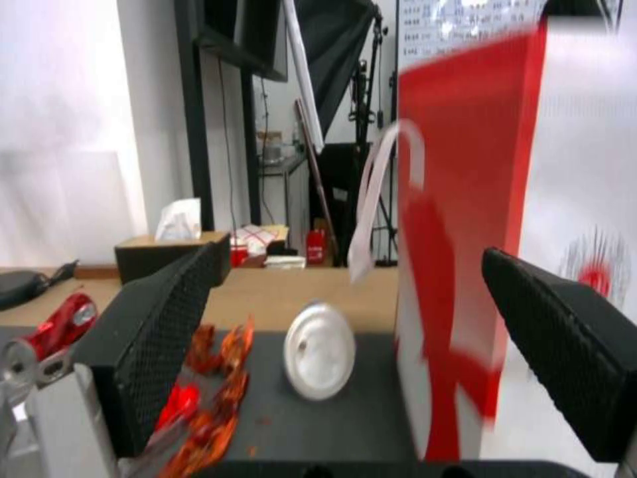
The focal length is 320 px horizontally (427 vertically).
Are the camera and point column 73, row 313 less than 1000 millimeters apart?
yes

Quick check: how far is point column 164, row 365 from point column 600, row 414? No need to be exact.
104 millimeters

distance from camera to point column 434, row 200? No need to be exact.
226 millimeters

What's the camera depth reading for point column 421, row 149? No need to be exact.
238 millimeters

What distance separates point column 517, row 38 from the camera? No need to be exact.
144 millimeters

